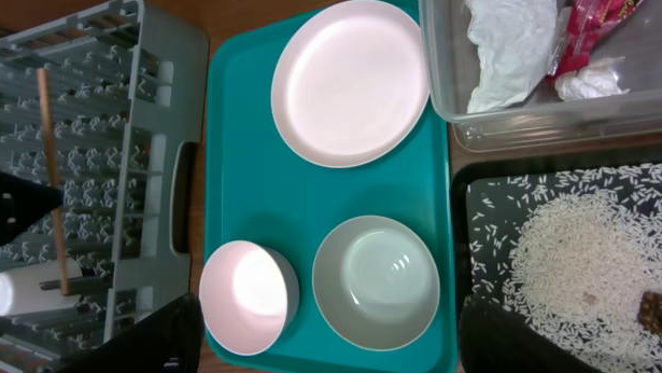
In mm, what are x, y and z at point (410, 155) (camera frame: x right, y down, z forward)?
(82, -32, 359)

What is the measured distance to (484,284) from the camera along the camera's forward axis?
31.9 centimetres

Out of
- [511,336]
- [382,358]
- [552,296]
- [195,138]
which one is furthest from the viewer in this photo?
[195,138]

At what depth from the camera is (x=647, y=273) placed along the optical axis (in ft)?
0.881

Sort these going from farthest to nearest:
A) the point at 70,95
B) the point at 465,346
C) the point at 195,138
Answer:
the point at 70,95, the point at 195,138, the point at 465,346

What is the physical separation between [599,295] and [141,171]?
478 millimetres

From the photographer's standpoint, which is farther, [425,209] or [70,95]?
[70,95]

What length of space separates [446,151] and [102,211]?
50.7 cm

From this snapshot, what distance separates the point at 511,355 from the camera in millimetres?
68

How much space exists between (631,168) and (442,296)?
0.188 meters

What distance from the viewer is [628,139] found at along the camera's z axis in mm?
282

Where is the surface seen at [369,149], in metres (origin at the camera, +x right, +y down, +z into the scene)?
(0.041, -0.040, 0.374)

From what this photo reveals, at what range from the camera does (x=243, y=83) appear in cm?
46.3

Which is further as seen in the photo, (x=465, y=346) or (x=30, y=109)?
(x=30, y=109)

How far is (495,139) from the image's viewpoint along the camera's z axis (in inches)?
12.62

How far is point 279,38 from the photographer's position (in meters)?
0.444

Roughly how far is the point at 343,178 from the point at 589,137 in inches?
8.97

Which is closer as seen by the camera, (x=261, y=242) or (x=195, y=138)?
(x=261, y=242)

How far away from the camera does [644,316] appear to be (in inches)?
10.51

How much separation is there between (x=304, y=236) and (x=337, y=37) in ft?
0.765

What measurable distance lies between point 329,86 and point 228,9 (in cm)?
22.1

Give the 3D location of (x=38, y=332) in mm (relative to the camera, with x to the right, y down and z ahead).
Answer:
(-466, 232, 551)

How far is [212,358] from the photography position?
0.445 m
